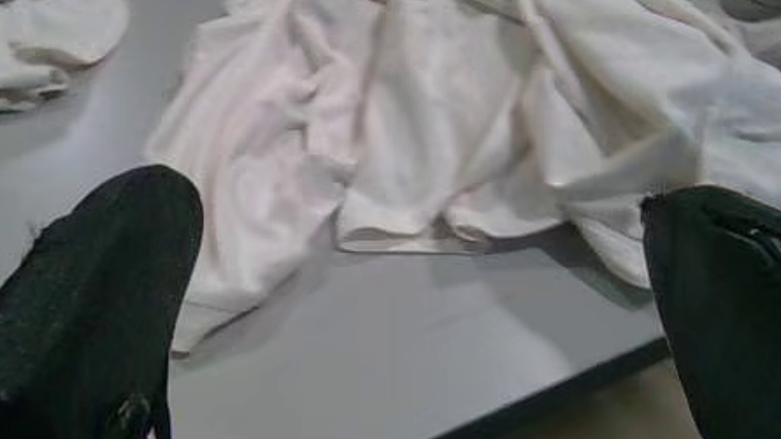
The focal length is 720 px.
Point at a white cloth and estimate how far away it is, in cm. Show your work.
Pixel: (460, 76)
Opposite edges: (156, 129), (743, 41)
Apparent size = sqrt((743 - 156)^2 + (129 - 41)^2) = 594 px
Actual size ≈ 27.6 cm
Distance from the camera = focal length * actual size / apparent size = 720 * 27.6 / 594 = 33.5 cm
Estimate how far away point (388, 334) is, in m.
0.266
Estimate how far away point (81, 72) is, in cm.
46.0
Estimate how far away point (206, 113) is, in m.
0.366
